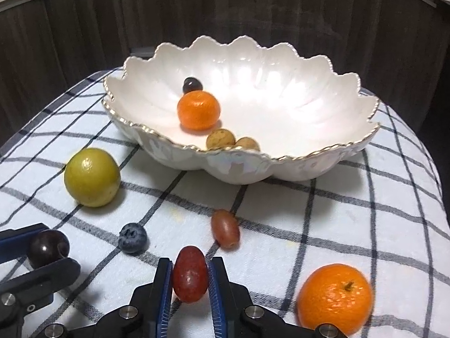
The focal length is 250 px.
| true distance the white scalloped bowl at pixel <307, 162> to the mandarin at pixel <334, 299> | 3 inches |
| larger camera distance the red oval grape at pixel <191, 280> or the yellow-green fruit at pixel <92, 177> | The yellow-green fruit |
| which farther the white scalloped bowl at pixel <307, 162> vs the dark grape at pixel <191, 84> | The dark grape |
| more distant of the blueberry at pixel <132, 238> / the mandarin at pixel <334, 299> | The blueberry |
